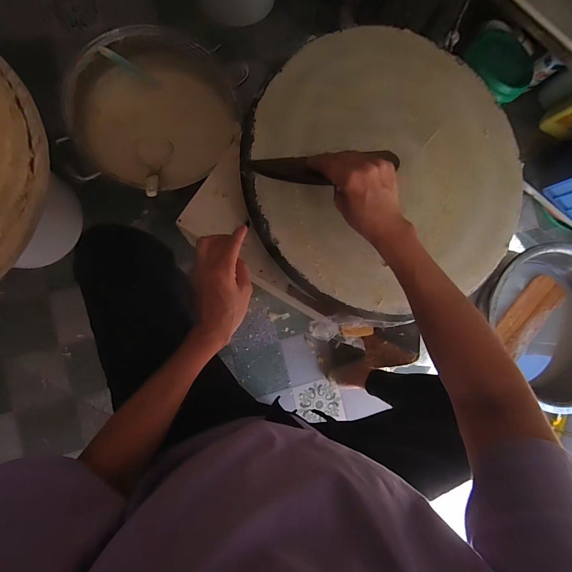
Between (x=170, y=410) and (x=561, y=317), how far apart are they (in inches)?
34.65

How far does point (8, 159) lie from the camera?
413mm

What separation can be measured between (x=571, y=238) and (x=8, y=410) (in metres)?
1.765

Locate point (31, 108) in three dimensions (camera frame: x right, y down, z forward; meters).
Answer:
(-0.404, -0.283, 0.486)

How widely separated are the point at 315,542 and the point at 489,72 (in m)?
1.062

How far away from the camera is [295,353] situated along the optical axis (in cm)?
91.6

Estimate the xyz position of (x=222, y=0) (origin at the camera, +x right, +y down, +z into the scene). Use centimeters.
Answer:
(-18.6, -84.2, 90.2)

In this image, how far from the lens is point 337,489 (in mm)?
237

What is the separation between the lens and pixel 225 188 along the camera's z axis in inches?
25.69

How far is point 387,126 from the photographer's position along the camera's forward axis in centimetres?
49.7

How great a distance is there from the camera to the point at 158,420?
35.8cm

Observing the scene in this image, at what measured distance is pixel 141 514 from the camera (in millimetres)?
216

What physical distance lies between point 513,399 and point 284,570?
25.9 cm

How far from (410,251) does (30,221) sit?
556 mm

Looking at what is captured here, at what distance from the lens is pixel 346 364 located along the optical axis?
96.3cm

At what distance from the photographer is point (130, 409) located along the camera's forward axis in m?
0.344

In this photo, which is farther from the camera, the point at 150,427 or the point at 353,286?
the point at 353,286

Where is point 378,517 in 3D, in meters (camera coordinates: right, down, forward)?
(0.067, 0.167, 0.220)

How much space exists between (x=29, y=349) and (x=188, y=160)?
2.086 feet

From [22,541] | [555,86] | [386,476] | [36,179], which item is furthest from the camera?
[555,86]

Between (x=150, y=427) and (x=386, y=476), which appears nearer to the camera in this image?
(x=386, y=476)

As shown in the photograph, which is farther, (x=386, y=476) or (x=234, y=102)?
(x=234, y=102)

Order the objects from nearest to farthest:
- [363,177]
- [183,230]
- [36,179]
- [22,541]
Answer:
[22,541]
[363,177]
[36,179]
[183,230]
